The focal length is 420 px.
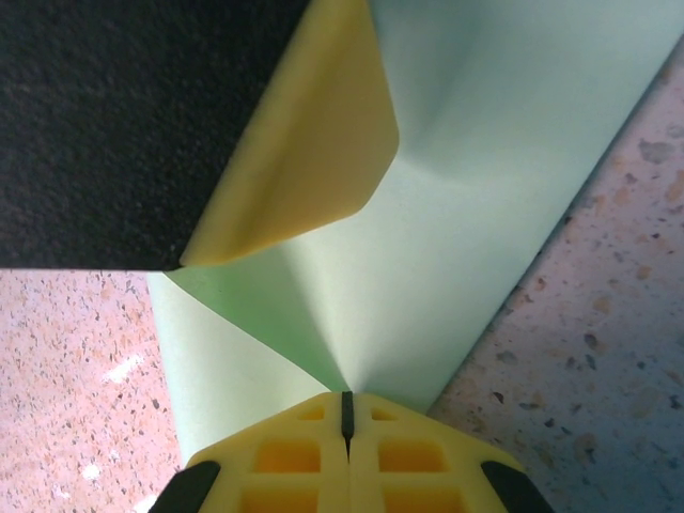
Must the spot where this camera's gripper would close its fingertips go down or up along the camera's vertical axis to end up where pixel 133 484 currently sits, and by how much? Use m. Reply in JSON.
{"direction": "down", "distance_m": 0.051}

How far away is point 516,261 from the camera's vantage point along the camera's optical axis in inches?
3.11

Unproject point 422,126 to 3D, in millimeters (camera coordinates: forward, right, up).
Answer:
(88, 17, 28)

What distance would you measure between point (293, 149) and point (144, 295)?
12.2cm

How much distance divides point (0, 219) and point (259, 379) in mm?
86

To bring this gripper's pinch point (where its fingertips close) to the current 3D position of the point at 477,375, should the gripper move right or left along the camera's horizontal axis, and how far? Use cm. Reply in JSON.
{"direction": "right", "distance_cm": 2.6}

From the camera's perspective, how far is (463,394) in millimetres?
86

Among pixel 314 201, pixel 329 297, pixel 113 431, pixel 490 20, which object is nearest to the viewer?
pixel 314 201

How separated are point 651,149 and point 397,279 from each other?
0.167ft

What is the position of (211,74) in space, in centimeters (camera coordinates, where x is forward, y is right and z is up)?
(3.8, -1.2, 1.7)

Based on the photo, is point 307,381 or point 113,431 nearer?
point 307,381

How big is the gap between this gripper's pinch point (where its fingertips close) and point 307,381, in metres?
0.019

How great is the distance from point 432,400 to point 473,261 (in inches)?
1.24

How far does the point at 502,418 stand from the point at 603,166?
0.050 m

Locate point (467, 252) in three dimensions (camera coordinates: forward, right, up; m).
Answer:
(0.084, 0.025, 0.002)

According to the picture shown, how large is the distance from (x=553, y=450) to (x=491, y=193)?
1.96 inches

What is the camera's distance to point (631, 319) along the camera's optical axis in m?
0.070

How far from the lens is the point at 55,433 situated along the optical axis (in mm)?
193

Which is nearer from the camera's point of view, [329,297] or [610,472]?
[610,472]

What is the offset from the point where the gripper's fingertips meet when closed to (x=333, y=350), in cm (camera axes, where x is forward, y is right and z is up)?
(0.9, -0.4, 1.3)

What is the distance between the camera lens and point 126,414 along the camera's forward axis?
158 millimetres

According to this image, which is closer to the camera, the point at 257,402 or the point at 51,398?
the point at 257,402

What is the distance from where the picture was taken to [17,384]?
0.698ft

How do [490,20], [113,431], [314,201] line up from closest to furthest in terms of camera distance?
[314,201] < [490,20] < [113,431]

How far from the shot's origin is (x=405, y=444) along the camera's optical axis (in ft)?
0.228

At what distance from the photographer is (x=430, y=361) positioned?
90mm

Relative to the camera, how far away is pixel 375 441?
68 mm
